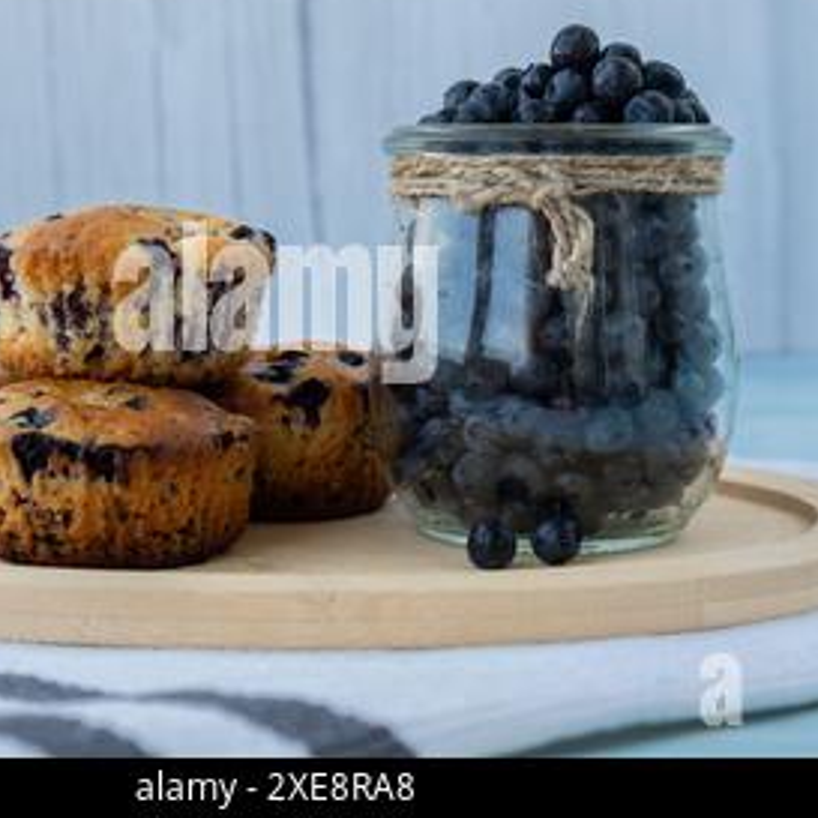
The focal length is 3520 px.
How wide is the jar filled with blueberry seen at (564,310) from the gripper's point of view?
79 millimetres

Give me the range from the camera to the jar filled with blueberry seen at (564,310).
858 millimetres

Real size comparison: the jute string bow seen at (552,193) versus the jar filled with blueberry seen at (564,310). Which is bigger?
the jar filled with blueberry

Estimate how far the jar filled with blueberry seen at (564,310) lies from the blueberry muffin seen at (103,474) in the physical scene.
119 millimetres

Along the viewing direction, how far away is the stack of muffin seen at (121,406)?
856 millimetres

